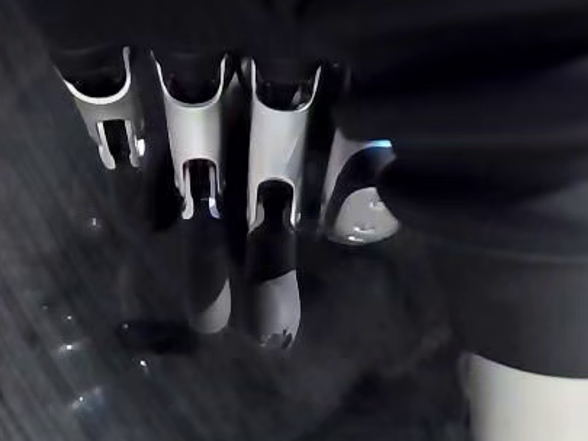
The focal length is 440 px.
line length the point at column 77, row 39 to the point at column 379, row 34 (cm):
5.9
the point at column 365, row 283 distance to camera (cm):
16.9
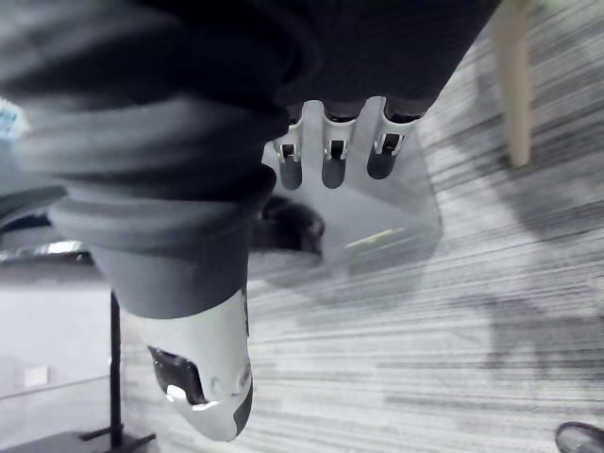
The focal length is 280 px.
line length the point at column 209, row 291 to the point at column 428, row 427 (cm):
68.1
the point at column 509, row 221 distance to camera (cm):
50.4
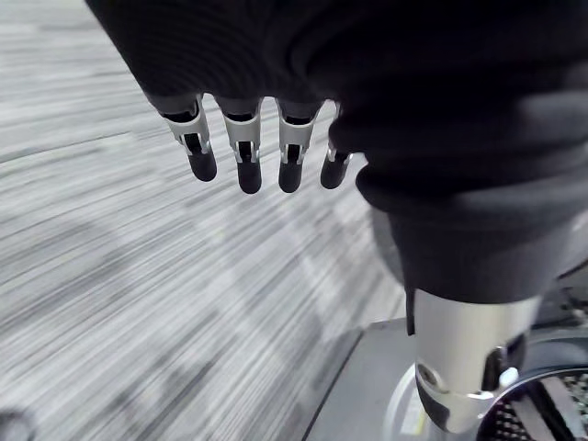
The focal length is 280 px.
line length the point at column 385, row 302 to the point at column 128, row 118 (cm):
91.7
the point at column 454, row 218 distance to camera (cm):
6.0
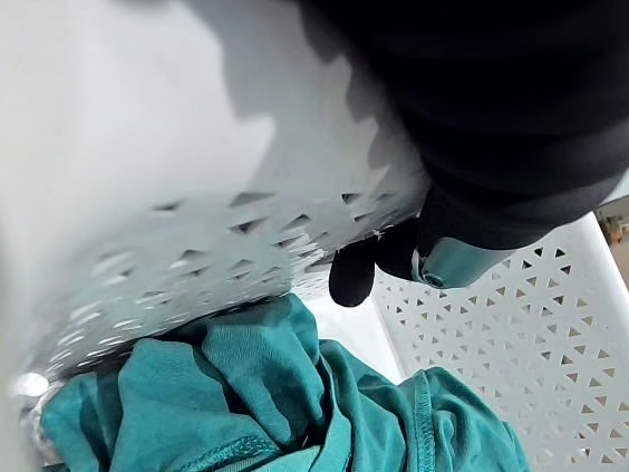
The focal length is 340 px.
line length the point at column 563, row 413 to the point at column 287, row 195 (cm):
26.7
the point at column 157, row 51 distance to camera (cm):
4.0
